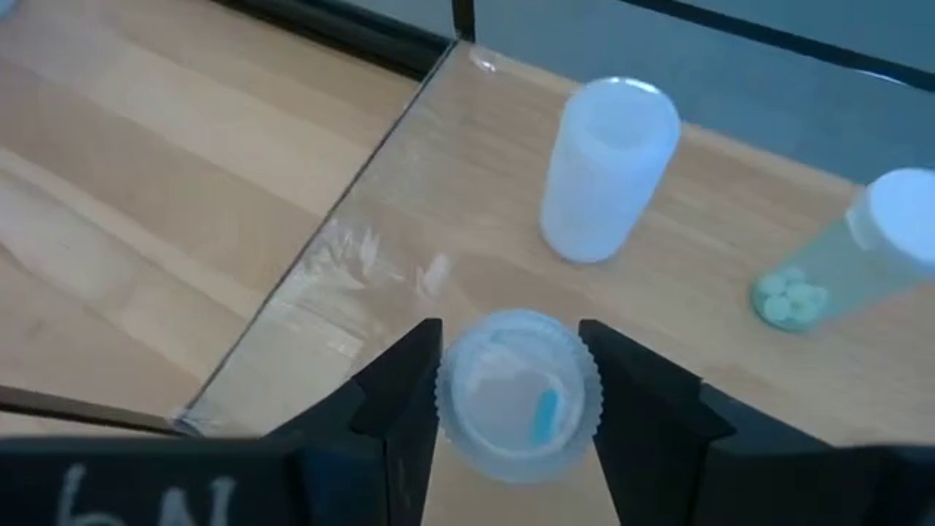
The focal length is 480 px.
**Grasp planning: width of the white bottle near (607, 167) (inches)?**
1.3 inches

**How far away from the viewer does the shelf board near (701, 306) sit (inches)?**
6.5 inches

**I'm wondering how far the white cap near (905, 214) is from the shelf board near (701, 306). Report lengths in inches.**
2.5 inches

